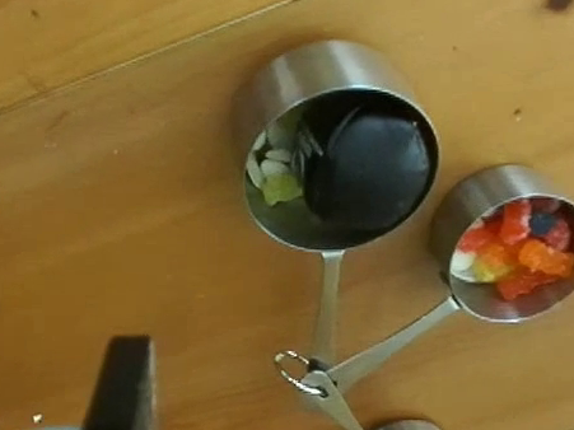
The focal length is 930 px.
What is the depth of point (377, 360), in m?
0.456
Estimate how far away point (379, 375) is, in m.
0.508
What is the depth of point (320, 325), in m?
0.454
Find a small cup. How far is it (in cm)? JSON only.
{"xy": [332, 68], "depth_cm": 37.7}
